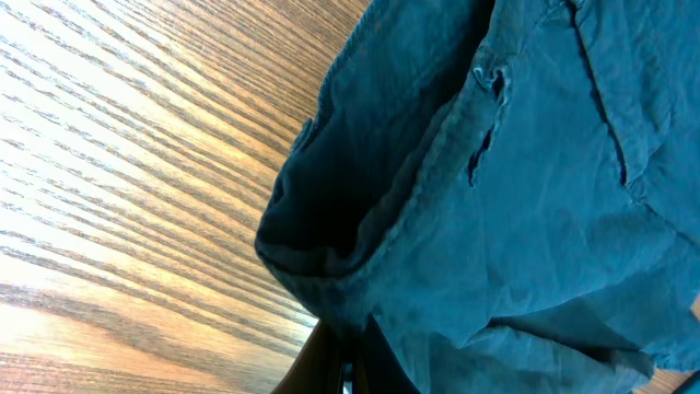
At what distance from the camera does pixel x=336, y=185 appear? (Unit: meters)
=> 0.154
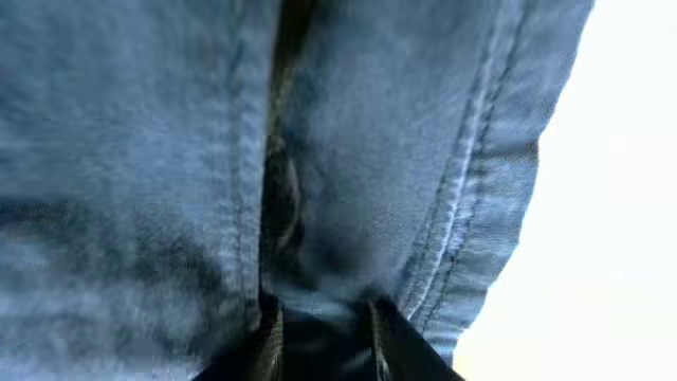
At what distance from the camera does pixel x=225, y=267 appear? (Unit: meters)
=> 0.086
